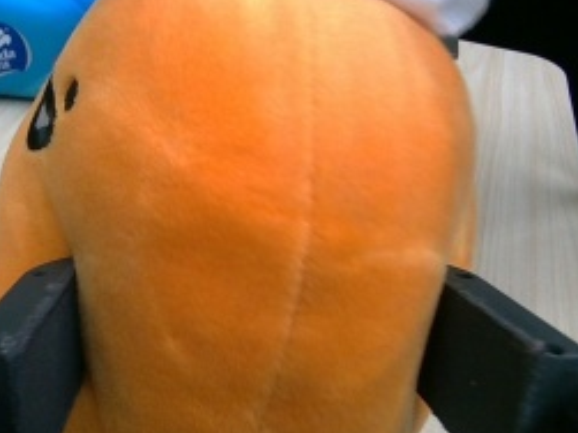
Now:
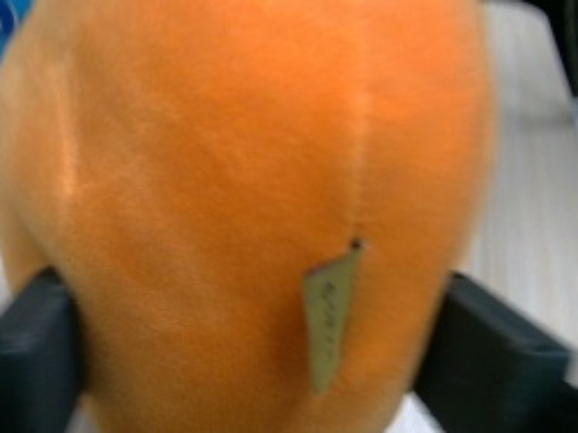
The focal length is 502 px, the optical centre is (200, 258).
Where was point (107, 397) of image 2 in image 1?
on the gripper
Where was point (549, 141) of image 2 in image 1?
[553, 204]
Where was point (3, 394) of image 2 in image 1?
on the gripper
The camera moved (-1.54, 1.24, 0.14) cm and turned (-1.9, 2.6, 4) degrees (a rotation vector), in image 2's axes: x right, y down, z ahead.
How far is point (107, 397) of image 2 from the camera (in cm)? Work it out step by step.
Same point in image 1: it moves with the camera, so can't triangulate
Depth by eye ≈ 8.2 cm
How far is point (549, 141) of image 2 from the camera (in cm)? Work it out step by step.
Same point in image 1: (553, 204)
Lens distortion: small
With the camera's turn undone = (553, 204) rotated by (1.9, -2.6, -4) degrees = (517, 166)
Parallax in x = 517 - 549 = -32 px
Pixels from centre = 517 - 200 = 317 px
Depth = (focal length * move right - pixels from centre * move ahead) / parallax = (502 * (-1.54) - 317 * 0.14) / (-32) = (-773.08 - 44.38) / (-32) = -817.46 / (-32) = 25.5 cm
